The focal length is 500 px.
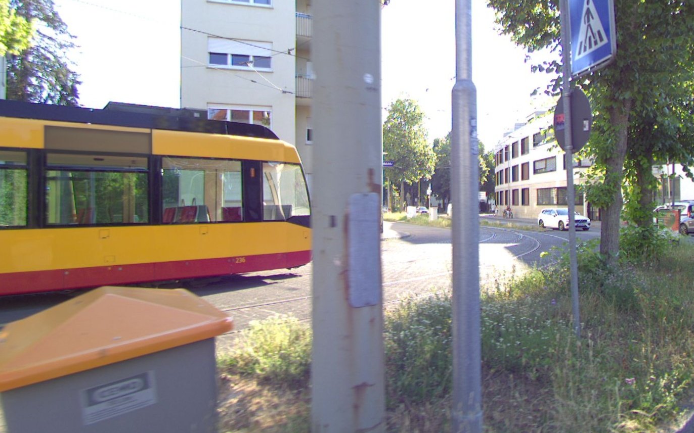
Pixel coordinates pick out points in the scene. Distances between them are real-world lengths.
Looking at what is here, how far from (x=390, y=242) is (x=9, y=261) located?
14904 mm

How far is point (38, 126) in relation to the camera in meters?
8.64

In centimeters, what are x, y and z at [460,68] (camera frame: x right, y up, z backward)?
(64, 80, -275)

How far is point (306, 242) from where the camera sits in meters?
11.6

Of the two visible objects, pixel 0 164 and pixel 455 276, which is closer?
pixel 0 164

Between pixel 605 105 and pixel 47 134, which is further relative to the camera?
pixel 47 134

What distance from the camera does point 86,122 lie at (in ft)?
29.8

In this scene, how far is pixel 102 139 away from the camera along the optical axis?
9.14 metres

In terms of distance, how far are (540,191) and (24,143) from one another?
2101 inches

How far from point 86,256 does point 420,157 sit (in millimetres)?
62726

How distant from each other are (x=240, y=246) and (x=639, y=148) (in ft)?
28.6

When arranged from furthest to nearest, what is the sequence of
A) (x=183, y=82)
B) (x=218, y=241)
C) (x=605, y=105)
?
(x=183, y=82) > (x=218, y=241) > (x=605, y=105)

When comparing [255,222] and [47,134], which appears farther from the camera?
[255,222]

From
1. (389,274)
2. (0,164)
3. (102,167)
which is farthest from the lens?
(389,274)

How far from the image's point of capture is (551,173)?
50817 mm

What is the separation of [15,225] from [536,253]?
44.6 ft

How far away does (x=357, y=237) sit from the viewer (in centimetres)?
2489

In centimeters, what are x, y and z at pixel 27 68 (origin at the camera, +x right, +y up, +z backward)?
(-2491, 1123, -4119)

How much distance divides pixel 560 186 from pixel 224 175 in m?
46.4

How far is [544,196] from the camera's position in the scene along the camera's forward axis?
53.8m

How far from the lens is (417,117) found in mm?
69633

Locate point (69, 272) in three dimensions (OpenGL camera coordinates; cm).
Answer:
(-458, -89, -885)

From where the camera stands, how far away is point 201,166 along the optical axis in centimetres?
1250
